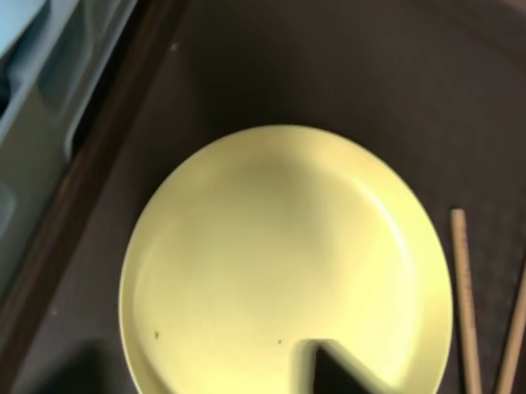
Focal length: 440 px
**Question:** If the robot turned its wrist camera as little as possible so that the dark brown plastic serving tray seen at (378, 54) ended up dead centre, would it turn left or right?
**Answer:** Right

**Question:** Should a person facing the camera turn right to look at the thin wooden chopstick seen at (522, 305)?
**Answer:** No

